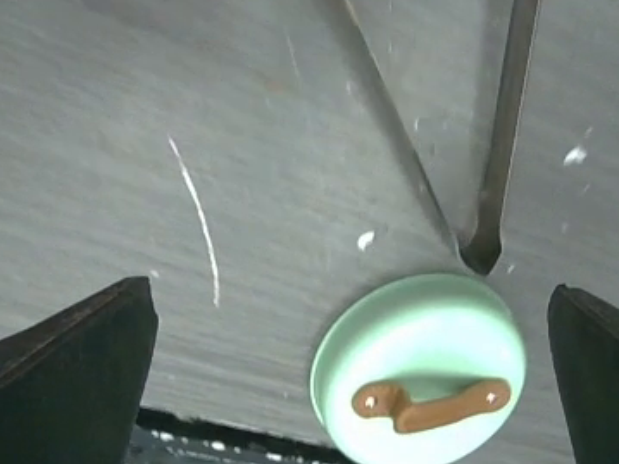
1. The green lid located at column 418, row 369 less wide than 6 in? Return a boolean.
True
